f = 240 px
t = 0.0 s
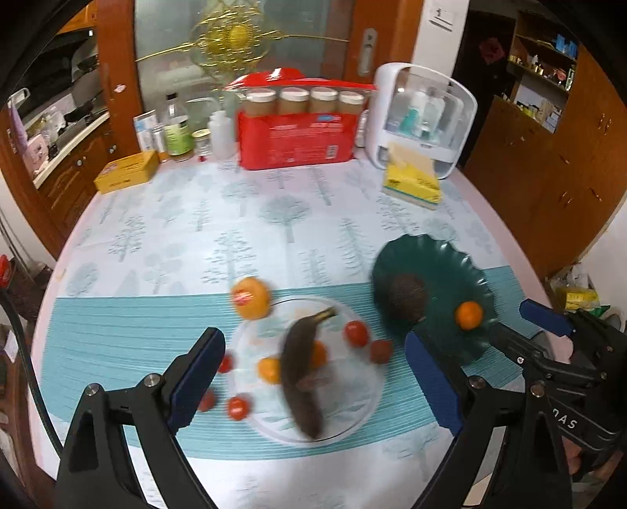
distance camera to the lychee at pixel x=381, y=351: 27.6 centimetres
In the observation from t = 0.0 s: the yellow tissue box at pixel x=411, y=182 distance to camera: 47.3 centimetres
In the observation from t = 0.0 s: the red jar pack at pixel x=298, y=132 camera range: 46.4 centimetres
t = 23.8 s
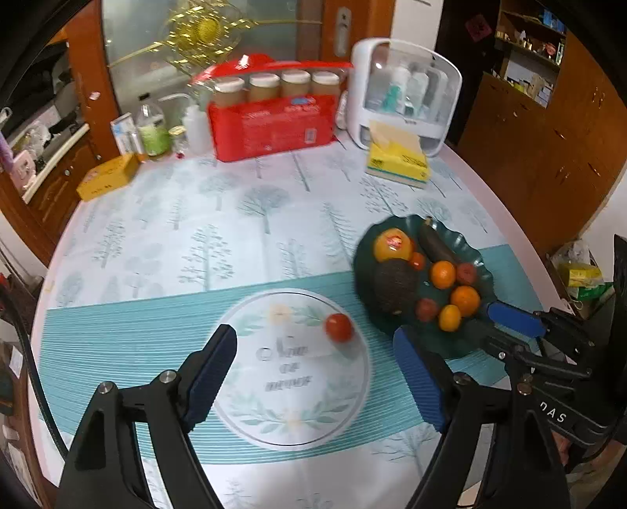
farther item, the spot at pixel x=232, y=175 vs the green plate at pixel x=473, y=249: the spot at pixel x=232, y=175
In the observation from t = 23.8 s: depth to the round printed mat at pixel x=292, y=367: 26.4 centimetres
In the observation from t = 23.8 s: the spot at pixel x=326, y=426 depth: 22.6 centimetres
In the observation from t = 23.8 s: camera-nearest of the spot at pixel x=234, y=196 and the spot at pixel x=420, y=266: the spot at pixel x=420, y=266
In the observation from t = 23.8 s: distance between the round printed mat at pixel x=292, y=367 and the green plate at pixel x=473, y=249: 34.2 centimetres
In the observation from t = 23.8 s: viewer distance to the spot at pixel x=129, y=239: 35.8 centimetres
